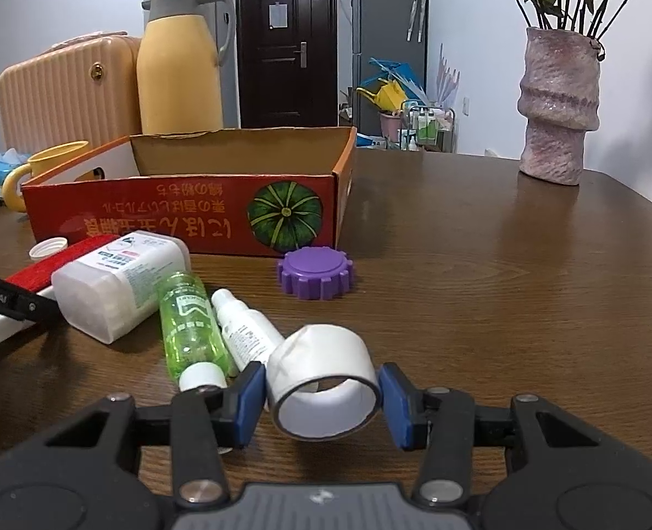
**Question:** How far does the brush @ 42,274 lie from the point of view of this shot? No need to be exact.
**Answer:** Roughly 25 centimetres

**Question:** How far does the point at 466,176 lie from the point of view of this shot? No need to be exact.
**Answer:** Roughly 56 centimetres

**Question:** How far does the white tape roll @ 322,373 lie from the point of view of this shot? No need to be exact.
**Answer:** Roughly 12 centimetres

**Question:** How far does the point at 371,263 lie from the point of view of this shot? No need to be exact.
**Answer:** Roughly 33 centimetres

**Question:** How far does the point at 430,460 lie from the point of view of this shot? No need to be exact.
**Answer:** Roughly 7 centimetres

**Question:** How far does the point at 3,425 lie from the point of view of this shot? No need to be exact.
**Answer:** Roughly 16 centimetres

